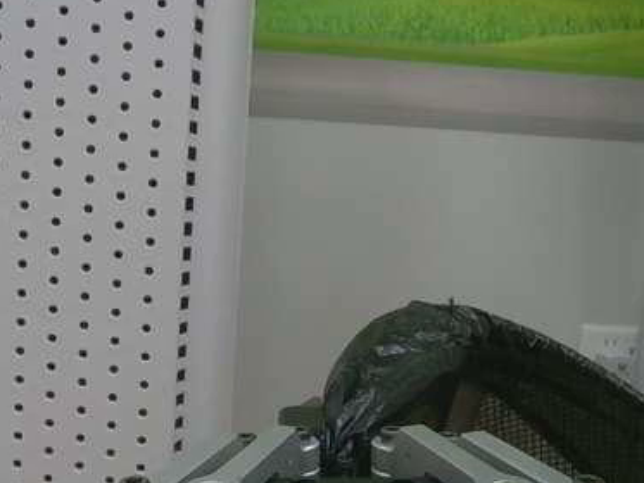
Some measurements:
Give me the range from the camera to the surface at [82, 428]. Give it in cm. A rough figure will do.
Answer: About 37 centimeters from the camera.
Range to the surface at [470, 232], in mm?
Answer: Depth: 935 millimeters.
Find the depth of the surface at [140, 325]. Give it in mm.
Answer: Close to 375 millimeters.
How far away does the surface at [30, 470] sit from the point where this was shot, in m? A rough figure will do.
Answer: 0.37 meters or so.
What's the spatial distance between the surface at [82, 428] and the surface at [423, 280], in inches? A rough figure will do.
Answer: Straight line: 25 inches.
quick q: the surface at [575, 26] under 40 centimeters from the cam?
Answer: No
